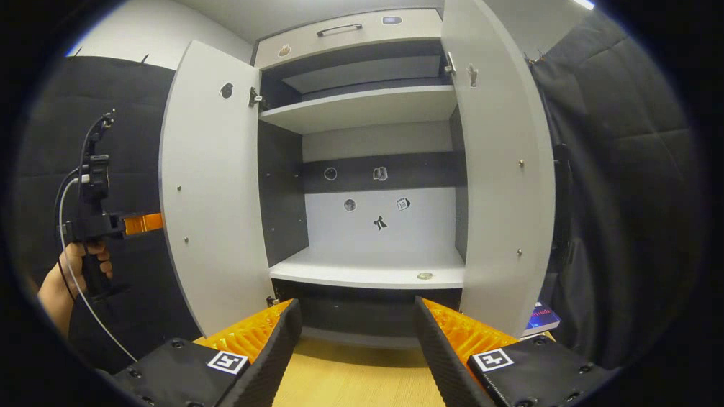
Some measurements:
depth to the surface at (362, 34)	0.408 m
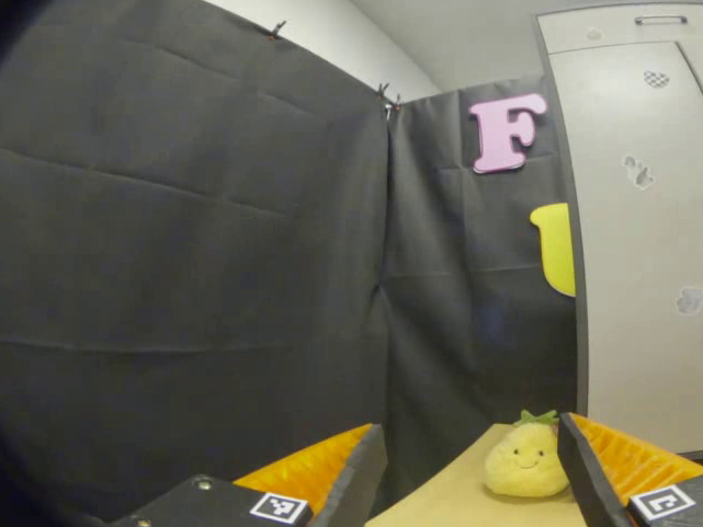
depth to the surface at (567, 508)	0.422 m
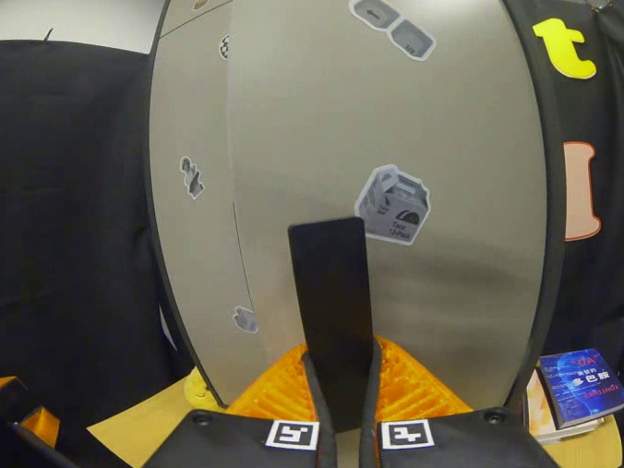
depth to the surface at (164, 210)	0.397 m
